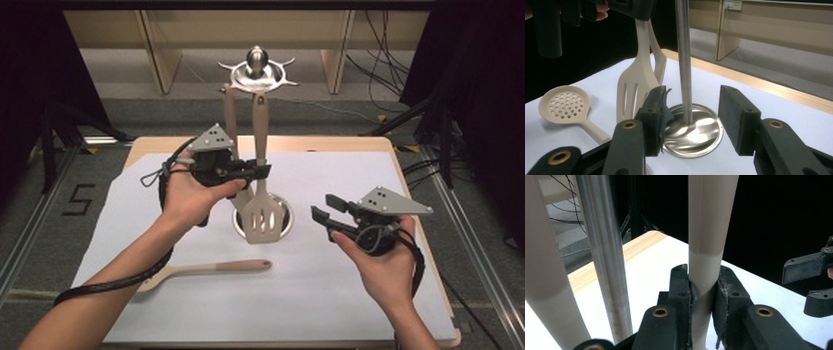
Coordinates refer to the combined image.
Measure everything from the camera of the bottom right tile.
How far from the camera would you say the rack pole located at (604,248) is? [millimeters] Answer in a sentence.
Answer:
The rack pole located at (604,248) is at a depth of 114 millimeters.
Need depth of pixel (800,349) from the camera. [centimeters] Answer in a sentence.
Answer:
The distance from the camera to pixel (800,349) is 5 centimeters.
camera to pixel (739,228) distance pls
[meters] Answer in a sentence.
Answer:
Relative to the camera, pixel (739,228) sits at a depth of 1.17 meters.
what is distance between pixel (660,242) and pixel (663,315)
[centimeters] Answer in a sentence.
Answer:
A string stretched from pixel (660,242) to pixel (663,315) would measure 53 centimeters.
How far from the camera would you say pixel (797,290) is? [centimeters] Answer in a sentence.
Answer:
Measured from the camera, pixel (797,290) is 108 centimeters away.
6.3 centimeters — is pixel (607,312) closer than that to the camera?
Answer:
Nope.
